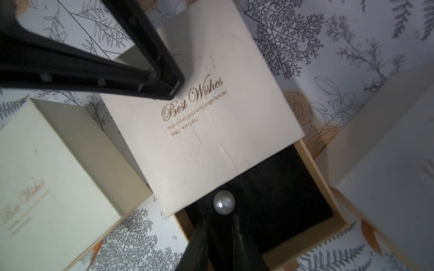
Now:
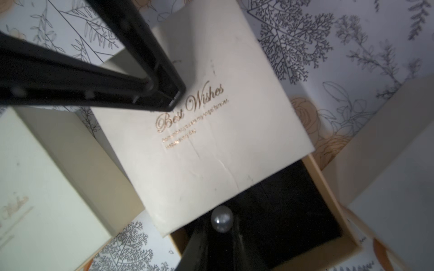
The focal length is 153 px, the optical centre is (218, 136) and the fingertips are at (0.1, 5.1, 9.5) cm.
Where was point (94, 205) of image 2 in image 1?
[104, 188]
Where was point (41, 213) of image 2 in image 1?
[56, 197]
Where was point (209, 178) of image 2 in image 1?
[210, 162]
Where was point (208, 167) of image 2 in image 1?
[209, 152]
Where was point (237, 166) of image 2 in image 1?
[235, 151]
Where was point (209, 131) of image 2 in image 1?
[210, 120]
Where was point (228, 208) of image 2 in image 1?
[230, 192]
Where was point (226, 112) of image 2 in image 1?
[225, 102]
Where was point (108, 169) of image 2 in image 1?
[116, 159]
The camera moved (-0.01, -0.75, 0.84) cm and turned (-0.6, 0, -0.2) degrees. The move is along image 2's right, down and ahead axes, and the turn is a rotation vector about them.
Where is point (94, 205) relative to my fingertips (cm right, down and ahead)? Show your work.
Same point in image 1: (104, 188)
Lens distortion: small
With the camera's turn undone = (104, 188) rotated by (0.6, 0, 0.2) degrees = (104, 186)
Parallax in y = 186 - 205 = -19 px
Pixels from centre = 186 - 136 = 50 px
Depth = (focal length * move down - pixels from centre * move ahead) / parallax = (153 * (-0.75) - 50 * 0.84) / (-19) = (-114.75 - 42) / (-19) = -156.75 / (-19) = 8.2 cm
Right of the camera ≈ -6.8 cm
Down from the camera ≈ 3.5 cm
From the fingertips = (right, down, depth) - fingertips = (-6.8, 3.5, 8.2) - (0.1, 5.1, 9.5) = (-6.9, -1.6, -1.3) cm
Between the fingers? no
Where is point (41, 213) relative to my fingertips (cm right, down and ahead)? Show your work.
Same point in image 1: (56, 197)
Lens distortion: small
With the camera's turn undone = (56, 197) rotated by (0.6, 0, 0.2) degrees = (56, 195)
Parallax in y = 195 - 213 = -18 px
Pixels from centre = 195 - 136 = 59 px
Depth = (focal length * move down - pixels from centre * move ahead) / parallax = (153 * (-0.75) - 59 * 0.84) / (-18) = (-114.75 - 49.56) / (-18) = -164.31 / (-18) = 9.1 cm
Right of the camera ≈ -10.6 cm
Down from the camera ≈ 4.3 cm
From the fingertips = (right, down, depth) - fingertips = (-10.6, 4.3, 9.1) - (0.1, 5.1, 9.5) = (-10.7, -0.8, -0.4) cm
Between the fingers? no
